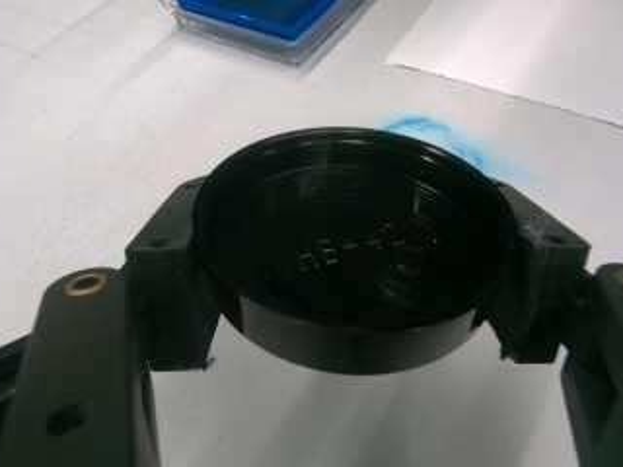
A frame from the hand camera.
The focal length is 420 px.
Input: Checking: how far is the point at column 563, row 267 from my camera right now in inches? Number only.
Output: 3.0
Input: Am I right that the point at column 160, row 86 is closer to the camera than the point at column 374, row 366, or not? (yes/no)
Output: No.
Input: Going by depth from the camera, is the point at column 203, row 139 the nearer one relative to the point at column 45, row 78? (yes/no)
Output: Yes.
Input: How far is it from the point at column 563, row 267 over to the point at column 203, row 139 in inches? Number only.
Output: 6.3
Input: Depth reading at the point at column 612, row 288 in inches? Number only.
Output: 2.7
Input: Distance from camera to the point at column 450, row 121: does it exceed 4 inches? (yes/no)
Output: Yes.
Input: How much distance lies between the point at column 160, row 86 and the point at column 450, row 121, point to point in inches? Number only.
Output: 5.8
Input: Judging from the image, how far is the point at column 612, row 288 from the point at column 374, row 366 in inches? Number only.
Output: 1.6
